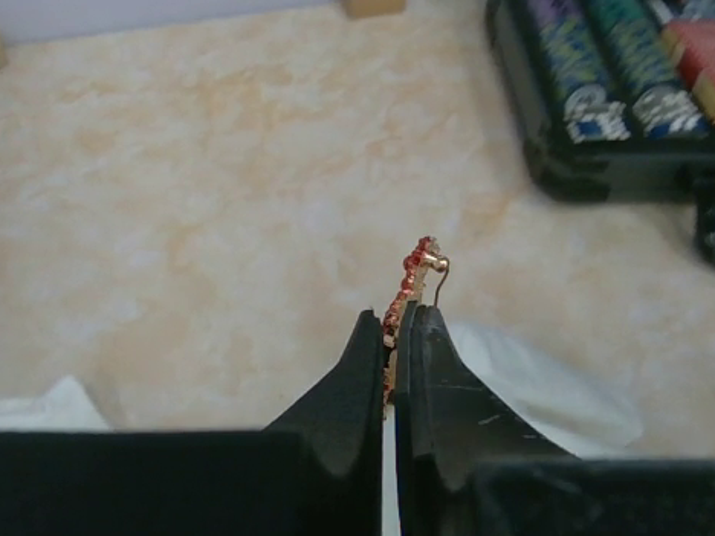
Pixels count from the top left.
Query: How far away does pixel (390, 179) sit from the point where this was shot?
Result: 44.8 centimetres.
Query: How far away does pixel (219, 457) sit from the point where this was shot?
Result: 3.4 centimetres.
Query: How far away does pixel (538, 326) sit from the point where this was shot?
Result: 38.9 centimetres.
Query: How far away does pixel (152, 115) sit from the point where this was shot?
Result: 47.0 centimetres.
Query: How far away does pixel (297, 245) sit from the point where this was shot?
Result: 41.3 centimetres.
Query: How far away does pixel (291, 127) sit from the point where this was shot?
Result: 47.1 centimetres.
